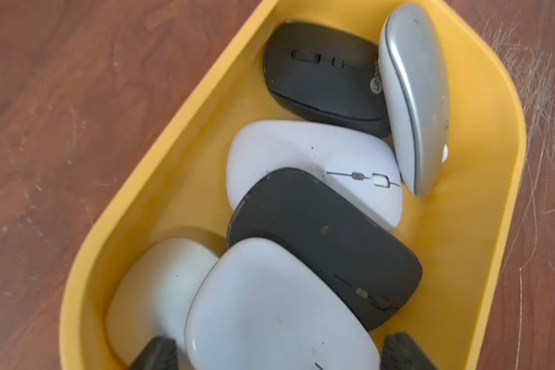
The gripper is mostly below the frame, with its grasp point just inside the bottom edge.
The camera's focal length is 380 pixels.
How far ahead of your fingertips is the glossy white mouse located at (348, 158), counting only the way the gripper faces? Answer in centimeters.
12.8
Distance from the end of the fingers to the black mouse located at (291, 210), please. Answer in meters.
0.091
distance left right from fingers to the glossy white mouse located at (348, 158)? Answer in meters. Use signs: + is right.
0.036
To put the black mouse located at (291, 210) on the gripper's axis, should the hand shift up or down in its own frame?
down
